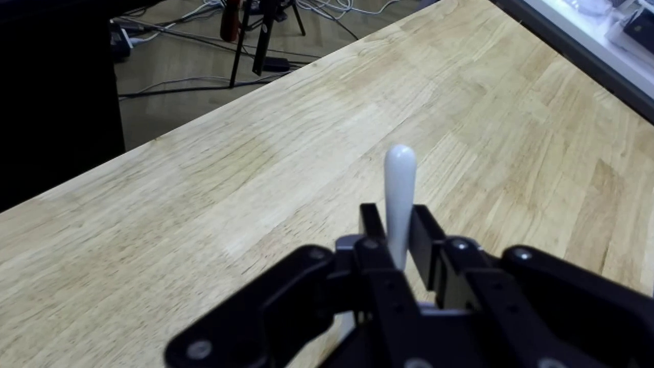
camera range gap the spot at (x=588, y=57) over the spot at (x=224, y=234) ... 19.2 in.
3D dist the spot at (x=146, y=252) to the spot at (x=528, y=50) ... 30.7 in.
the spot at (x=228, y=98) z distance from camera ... 52.2 in.
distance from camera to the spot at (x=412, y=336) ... 3.1 in.
